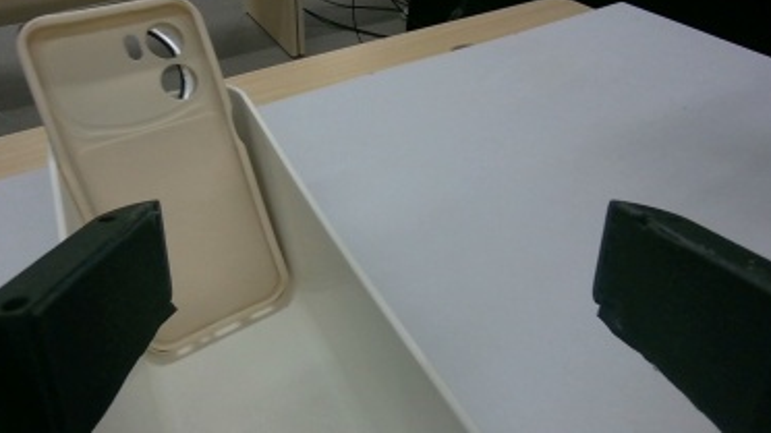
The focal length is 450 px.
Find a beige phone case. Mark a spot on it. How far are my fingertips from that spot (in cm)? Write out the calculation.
Where the fingertips would meet: at (384, 214), depth ≈ 11.4 cm
Beige phone case: at (119, 61), depth ≈ 21.6 cm
Ahead = object depth - fingertip depth = 21.6 - 11.4 = 10.2 cm
Right of the fingertips ≈ -11.9 cm
Down from the fingertips ≈ -6.7 cm
Distance = √(ahead² + right² + down²) = √(10.2² + (-11.9)² + (-6.7)²) = 17.0 cm
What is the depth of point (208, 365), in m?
0.228
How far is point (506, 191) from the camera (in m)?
0.331
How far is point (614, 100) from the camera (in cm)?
42.5
